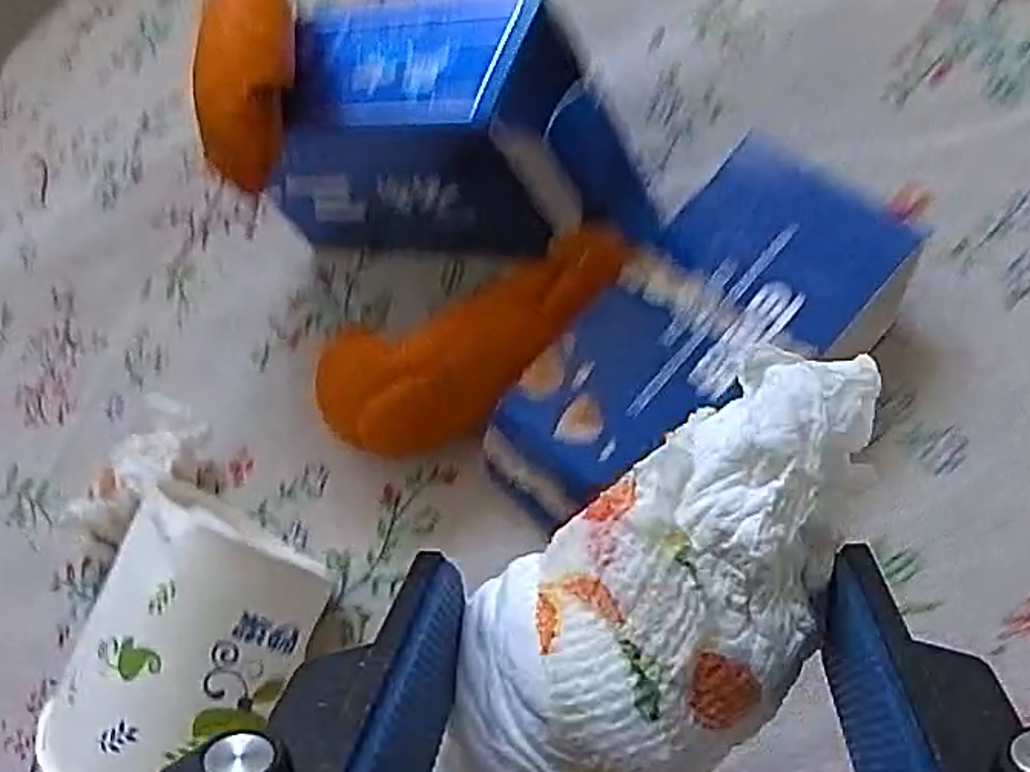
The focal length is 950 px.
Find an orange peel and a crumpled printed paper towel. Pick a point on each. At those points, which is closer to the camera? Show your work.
Orange peel: pixel (244, 75), depth: about 21.6 cm
Crumpled printed paper towel: pixel (663, 651), depth: about 10.1 cm
Comparison: 10.1 < 21.6
Answer: crumpled printed paper towel
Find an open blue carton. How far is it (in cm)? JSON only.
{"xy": [418, 145], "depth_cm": 22.1}
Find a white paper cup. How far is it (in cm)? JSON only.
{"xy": [188, 651], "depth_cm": 18.4}
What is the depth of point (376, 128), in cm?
22.0
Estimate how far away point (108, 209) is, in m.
0.327
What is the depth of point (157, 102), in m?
0.345
